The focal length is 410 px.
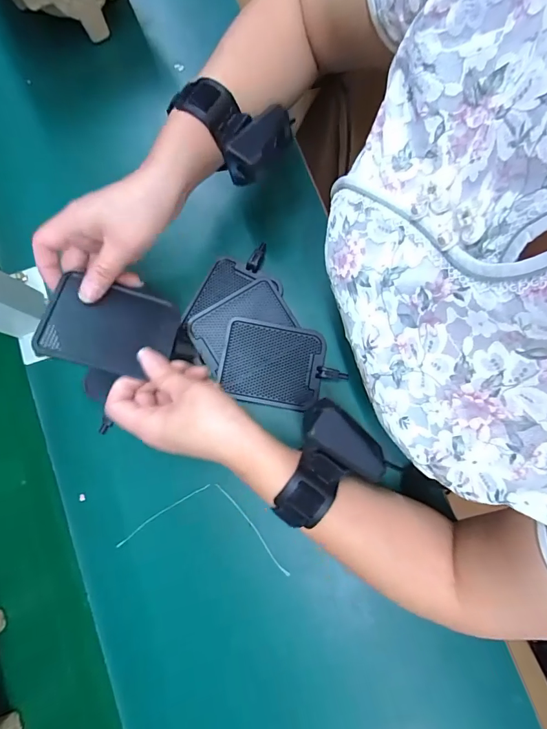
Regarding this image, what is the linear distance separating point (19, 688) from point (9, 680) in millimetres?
13

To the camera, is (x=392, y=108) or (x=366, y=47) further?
(x=366, y=47)

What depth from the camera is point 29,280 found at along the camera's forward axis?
1.401ft

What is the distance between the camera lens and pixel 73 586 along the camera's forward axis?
461 millimetres

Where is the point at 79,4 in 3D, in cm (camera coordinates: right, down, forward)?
(-20.3, -37.7, 42.5)

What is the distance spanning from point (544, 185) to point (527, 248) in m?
0.03

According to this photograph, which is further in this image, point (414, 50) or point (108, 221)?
point (108, 221)

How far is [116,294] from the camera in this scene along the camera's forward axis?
342mm

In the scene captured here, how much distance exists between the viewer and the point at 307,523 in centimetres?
29.0

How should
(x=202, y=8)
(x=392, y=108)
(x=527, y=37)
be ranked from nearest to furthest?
(x=527, y=37), (x=392, y=108), (x=202, y=8)

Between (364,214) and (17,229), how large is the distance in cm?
47.8

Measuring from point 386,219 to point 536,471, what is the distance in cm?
15.6

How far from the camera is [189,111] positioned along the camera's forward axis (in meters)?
0.31

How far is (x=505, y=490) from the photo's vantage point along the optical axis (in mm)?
200

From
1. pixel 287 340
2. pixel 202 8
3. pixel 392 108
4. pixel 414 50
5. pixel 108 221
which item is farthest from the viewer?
pixel 202 8

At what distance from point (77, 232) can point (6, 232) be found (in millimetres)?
286

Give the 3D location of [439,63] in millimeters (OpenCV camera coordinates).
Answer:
(81, -148, 198)

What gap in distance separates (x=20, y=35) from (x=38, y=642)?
644mm

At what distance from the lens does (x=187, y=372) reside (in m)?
0.33

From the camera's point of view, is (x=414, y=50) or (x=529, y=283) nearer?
(x=529, y=283)

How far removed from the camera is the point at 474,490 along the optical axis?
21.5 centimetres

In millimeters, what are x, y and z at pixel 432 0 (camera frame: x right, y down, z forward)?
(73, -167, 187)

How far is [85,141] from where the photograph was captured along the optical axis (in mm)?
510
